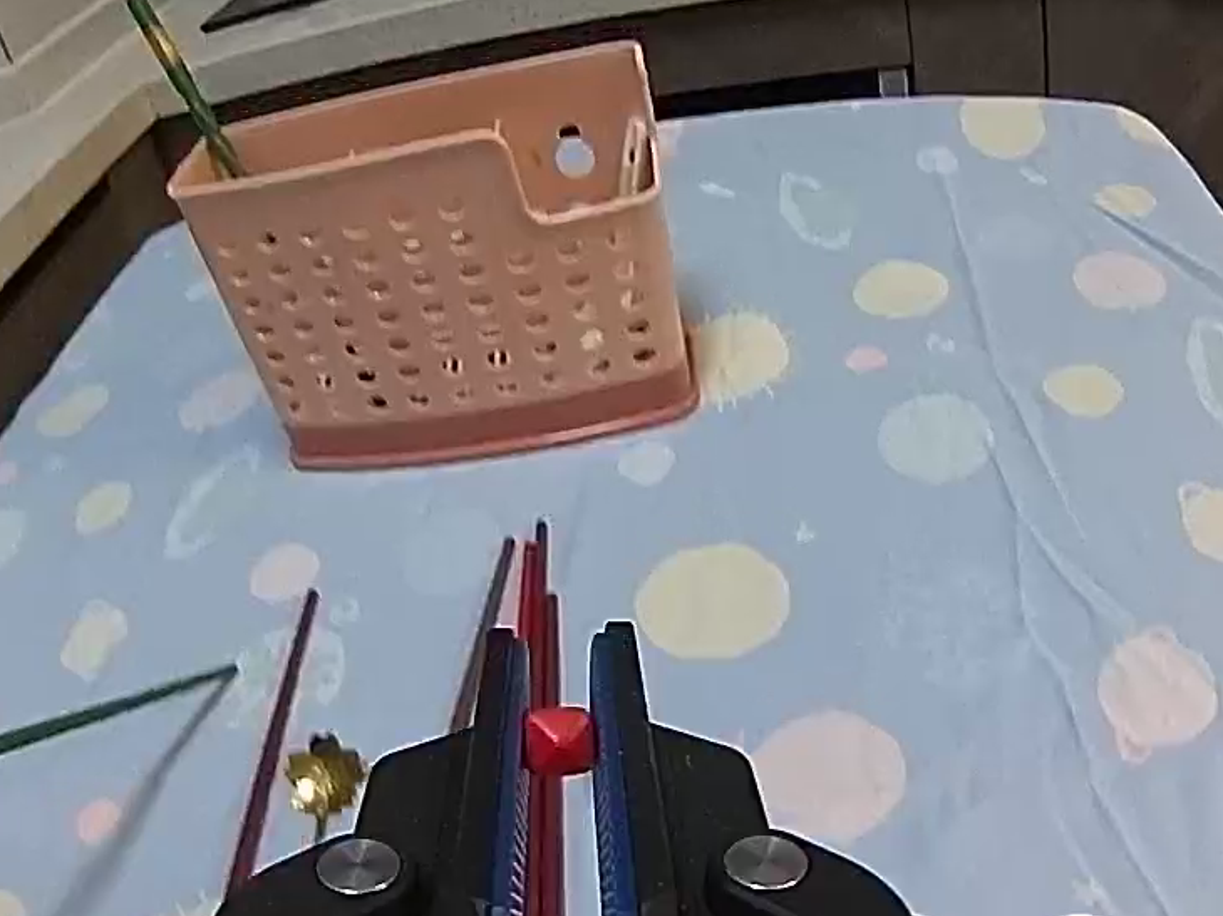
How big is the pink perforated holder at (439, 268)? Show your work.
Actual size ≈ 18.0 cm
Edges: (231, 313), (666, 227)
Size in pixels = √((666 - 231)² + (313 - 227)²) = 443 px
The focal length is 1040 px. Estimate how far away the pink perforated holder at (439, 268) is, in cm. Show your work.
Distance = focal length × actual size / size in pixels = 1040 × 18.0 / 443 = 42.3 cm
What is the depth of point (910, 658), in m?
0.32
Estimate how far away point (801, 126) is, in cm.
56.9
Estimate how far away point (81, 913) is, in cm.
30.2
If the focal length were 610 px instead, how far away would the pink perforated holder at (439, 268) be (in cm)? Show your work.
Distance = focal length × actual size / size in pixels = 610 × 18.0 / 443 = 24.8 cm
